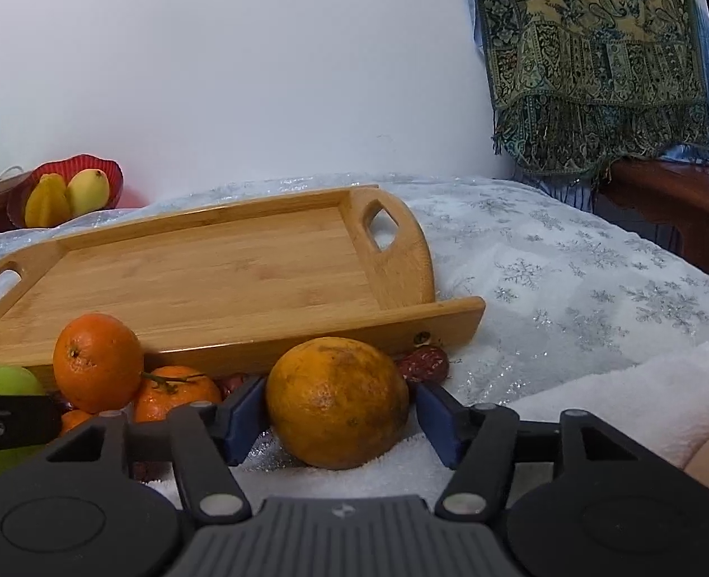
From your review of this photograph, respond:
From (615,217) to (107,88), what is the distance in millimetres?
982

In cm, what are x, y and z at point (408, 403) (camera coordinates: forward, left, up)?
(14.9, -2.0, -4.2)

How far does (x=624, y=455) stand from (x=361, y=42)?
78.2cm

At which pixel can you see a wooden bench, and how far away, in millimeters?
(696, 206), 429 millimeters

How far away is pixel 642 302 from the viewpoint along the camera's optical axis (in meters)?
0.234

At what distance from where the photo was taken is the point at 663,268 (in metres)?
0.285

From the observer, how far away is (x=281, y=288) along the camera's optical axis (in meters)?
0.260

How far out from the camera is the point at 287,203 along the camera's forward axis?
1.328ft

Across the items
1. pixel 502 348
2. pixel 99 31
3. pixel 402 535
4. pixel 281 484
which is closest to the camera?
pixel 402 535

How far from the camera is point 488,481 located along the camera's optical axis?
0.210 feet

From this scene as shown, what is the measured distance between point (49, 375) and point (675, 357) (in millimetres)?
299

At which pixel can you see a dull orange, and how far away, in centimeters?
[339, 401], 13.3 centimeters

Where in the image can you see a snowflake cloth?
(601, 285)

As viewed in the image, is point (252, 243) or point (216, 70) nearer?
point (252, 243)

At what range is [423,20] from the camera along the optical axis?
2.192ft

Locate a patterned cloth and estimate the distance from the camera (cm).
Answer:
(590, 50), 61.2 cm

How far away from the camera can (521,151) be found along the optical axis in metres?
0.617

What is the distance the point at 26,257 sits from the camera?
1.047 feet

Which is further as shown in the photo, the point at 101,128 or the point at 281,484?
the point at 101,128

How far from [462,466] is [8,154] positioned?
1.016m

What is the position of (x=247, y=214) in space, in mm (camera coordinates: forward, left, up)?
(403, 107, 74)
